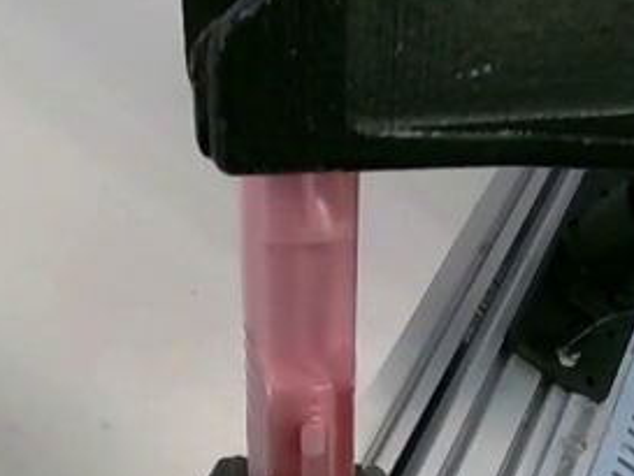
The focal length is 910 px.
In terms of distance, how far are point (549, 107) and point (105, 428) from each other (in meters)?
0.357

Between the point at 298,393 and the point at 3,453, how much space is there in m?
0.312

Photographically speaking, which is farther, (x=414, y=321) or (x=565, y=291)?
(x=565, y=291)

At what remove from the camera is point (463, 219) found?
22.15 inches

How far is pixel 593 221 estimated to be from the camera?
55.2 cm

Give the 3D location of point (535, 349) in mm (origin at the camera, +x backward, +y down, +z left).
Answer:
(-519, 65, -126)

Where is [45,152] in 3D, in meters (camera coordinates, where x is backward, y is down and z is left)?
(-0.471, -0.042, 0.138)

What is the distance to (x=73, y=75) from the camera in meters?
0.503

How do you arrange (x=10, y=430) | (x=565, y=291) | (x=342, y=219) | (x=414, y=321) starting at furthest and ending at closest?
1. (x=565, y=291)
2. (x=414, y=321)
3. (x=10, y=430)
4. (x=342, y=219)

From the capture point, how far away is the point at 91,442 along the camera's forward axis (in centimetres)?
40.1

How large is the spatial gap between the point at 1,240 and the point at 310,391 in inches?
14.08

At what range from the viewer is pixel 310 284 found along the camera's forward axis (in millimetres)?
106

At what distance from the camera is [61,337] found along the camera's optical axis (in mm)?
421

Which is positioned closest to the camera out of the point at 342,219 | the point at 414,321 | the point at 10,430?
the point at 342,219

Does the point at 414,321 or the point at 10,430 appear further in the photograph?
the point at 414,321

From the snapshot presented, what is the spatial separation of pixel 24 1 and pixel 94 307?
0.617 ft

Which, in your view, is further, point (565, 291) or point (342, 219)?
point (565, 291)

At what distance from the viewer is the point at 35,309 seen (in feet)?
1.389

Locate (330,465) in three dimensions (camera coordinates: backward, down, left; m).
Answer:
(-0.115, 0.030, -0.002)

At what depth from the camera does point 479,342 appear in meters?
0.518

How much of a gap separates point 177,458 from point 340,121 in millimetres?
356

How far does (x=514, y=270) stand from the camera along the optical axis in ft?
1.823
